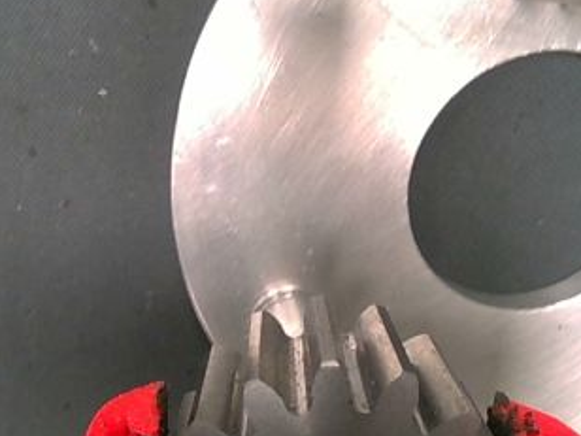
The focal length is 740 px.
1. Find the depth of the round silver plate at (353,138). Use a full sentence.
From where the picture was taken, the round silver plate at (353,138) is about 13.5 cm away.
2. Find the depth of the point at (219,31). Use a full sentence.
From where the picture was taken, the point at (219,31) is about 12.8 cm away.
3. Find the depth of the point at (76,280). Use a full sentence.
From where the picture was taken, the point at (76,280) is about 14.4 cm away.
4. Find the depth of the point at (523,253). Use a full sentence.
From where the picture was taken, the point at (523,253) is about 15.3 cm away.
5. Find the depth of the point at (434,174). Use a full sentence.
From where the picture was taken, the point at (434,174) is about 14.4 cm away.
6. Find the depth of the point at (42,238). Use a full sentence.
From where the picture was taken, the point at (42,238) is about 14.1 cm away.
